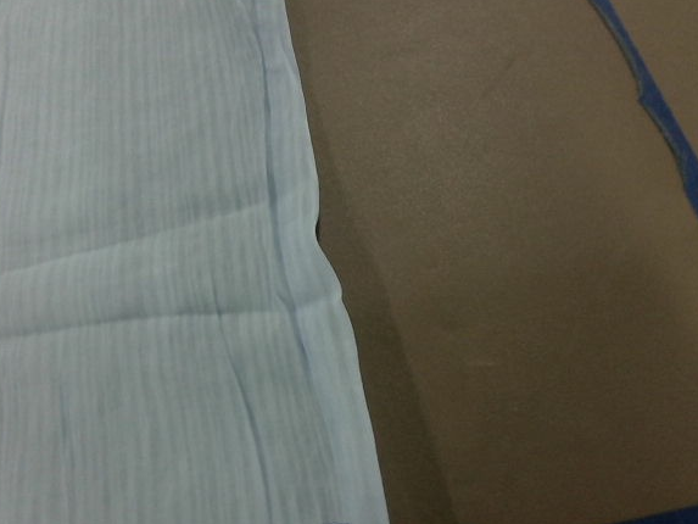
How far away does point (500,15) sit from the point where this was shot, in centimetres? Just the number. 24.0
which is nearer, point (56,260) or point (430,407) point (430,407)
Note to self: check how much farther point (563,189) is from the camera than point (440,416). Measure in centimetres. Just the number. 2.7
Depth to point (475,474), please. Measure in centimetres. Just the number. 16.8
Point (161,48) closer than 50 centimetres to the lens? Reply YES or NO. YES
